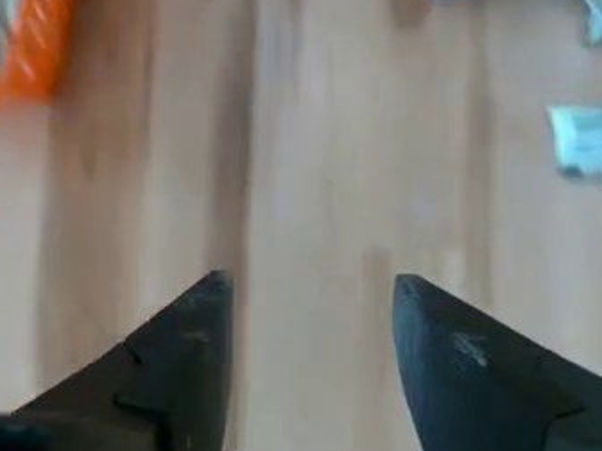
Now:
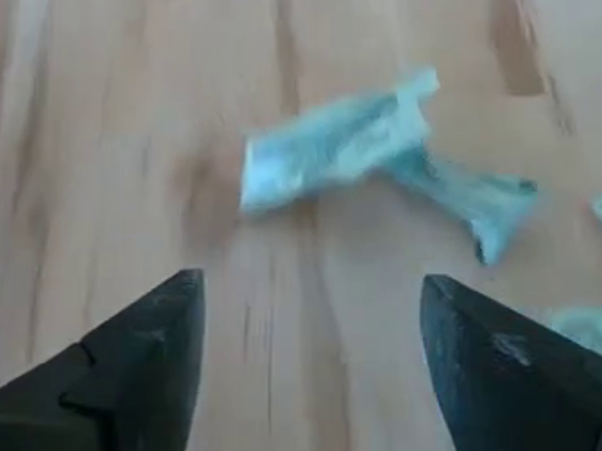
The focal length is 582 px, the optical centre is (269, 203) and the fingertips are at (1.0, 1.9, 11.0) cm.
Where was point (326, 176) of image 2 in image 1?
out of view
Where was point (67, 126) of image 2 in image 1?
out of view
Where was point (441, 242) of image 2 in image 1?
[570, 21]
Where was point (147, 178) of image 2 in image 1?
out of view
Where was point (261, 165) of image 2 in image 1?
out of view
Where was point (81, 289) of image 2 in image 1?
[324, 57]
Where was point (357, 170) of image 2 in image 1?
out of view
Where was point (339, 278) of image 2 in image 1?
[497, 46]
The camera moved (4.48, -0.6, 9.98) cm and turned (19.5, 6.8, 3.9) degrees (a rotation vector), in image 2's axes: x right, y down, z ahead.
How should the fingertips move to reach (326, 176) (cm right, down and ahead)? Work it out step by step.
Same point in image 1: out of view, so can't triangulate
Depth ≈ 17.0 cm
Right of the camera = (x - centre x) · depth / focal length = (326 - 269) · 17.0 / 582 = 1.7 cm
Down from the camera = (y - centre y) · depth / focal length = (176 - 203) · 17.0 / 582 = -0.8 cm
Offset = (right, down, depth) - fingertips = (1.7, -0.8, 17.0) - (1.0, 1.9, 11.0) = (0.7, -2.7, 6.0) cm
If I closed now, would that point be between the fingertips? no
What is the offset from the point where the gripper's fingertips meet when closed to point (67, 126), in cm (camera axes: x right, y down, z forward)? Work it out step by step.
Same point in image 1: out of view, so can't triangulate
Depth ≈ 18.4 cm
Right of the camera = (x - centre x) · depth / focal length = (67 - 269) · 18.4 / 582 = -6.4 cm
Down from the camera = (y - centre y) · depth / focal length = (126 - 203) · 18.4 / 582 = -2.4 cm
Offset = (right, down, depth) - fingertips = (-6.4, -2.4, 18.4) - (1.0, 1.9, 11.0) = (-7.4, -4.3, 7.4) cm
If I closed now, would that point be between the fingertips? no
